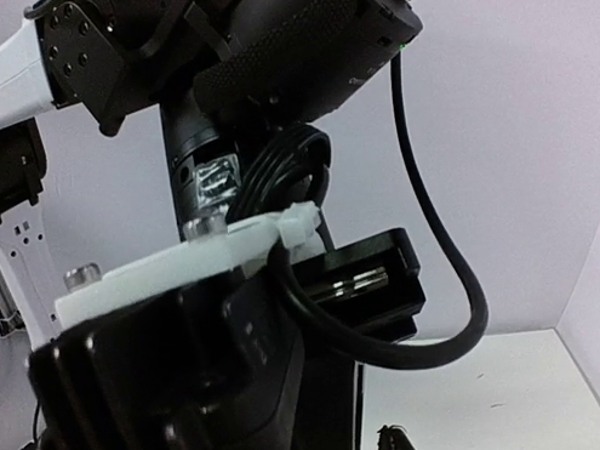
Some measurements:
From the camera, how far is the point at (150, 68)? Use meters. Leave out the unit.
0.152

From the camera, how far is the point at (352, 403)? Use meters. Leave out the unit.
0.111

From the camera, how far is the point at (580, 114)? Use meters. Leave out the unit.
0.504

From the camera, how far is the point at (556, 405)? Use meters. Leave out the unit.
0.522

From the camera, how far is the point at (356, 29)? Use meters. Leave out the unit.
0.116

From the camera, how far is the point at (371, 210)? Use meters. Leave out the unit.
0.577

